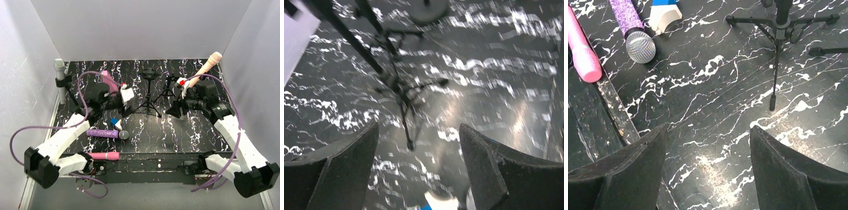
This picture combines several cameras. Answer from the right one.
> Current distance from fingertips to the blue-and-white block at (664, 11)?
The fingertips are 31.9 cm from the blue-and-white block at (664, 11).
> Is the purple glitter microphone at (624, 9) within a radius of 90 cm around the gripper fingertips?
yep
